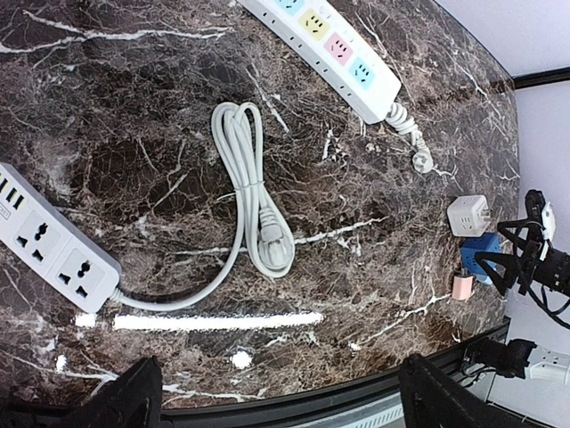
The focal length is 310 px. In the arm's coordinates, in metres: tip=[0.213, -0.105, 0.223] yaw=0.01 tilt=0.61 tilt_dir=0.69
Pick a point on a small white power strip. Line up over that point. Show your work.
Small white power strip: at (309, 26)
Where the gripper would land: (176, 263)
Offset right in the image ~ 0.139 m
Offset up in the image ~ 0.258 m
Image right, in the arm's axes = (cos(yaw), sin(yaw)) = (cos(0.01), sin(0.01)) = (1.000, 0.010)
Image up, in the arm's axes = (-sin(yaw), cos(yaw)) = (-0.010, 1.000)
Move = offset right * image right + offset up * image up = 0.139 * (1.000, 0.010) + 0.258 * (-0.010, 1.000) = (0.136, 0.259) m
Goal = tip + move = (0.213, -0.105) + (0.136, 0.259) = (0.349, 0.154) m
Length of the move = sqrt(0.136**2 + 0.259**2) = 0.293 m
Lined up to begin with (within 0.02 m)? 0.293 >= 0.02, so no
